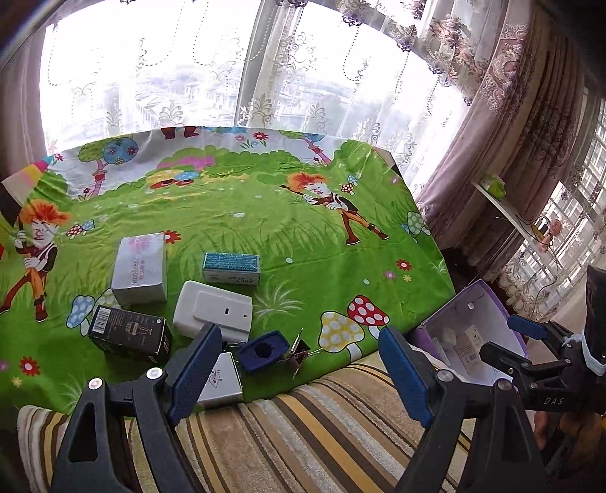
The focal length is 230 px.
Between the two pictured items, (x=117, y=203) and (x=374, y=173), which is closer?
(x=117, y=203)

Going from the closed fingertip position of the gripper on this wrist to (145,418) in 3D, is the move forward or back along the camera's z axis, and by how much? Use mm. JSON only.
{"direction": "back", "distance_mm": 85}

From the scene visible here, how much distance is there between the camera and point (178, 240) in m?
0.31

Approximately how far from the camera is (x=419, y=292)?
0.35m

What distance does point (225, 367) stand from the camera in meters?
0.18

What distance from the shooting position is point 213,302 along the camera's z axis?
0.769 feet

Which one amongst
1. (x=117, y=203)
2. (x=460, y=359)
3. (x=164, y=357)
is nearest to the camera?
(x=164, y=357)

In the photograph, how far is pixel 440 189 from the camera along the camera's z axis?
940 mm

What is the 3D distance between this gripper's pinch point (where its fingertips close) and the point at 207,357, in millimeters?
56

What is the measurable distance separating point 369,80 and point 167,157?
0.67 m

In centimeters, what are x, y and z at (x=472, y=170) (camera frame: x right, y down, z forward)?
(83.8, -44.3, 83.1)

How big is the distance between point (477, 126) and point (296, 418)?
119.0 centimetres

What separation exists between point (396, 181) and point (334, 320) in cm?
36.3

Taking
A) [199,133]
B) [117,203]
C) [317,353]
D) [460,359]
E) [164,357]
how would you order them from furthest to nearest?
[199,133], [460,359], [117,203], [317,353], [164,357]

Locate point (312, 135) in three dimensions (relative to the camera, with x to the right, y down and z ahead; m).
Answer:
(0.042, -0.406, 0.668)

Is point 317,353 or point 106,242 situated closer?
point 317,353

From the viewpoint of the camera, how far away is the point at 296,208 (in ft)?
1.43

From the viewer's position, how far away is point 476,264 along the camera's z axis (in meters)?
1.42

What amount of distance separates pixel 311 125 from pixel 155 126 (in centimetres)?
47.9

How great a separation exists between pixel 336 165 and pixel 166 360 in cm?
58.2

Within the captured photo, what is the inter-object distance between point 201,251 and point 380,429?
298mm

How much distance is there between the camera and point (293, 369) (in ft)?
0.74

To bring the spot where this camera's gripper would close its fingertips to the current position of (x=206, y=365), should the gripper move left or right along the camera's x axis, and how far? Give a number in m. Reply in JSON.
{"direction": "left", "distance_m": 0.040}

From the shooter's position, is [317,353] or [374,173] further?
[374,173]

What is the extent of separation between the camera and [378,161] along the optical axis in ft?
1.65

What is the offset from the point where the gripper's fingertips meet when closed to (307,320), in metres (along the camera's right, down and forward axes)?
(0.011, 0.035, 0.145)

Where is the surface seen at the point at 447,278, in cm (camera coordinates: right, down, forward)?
(29.9, 3.2, 40.2)
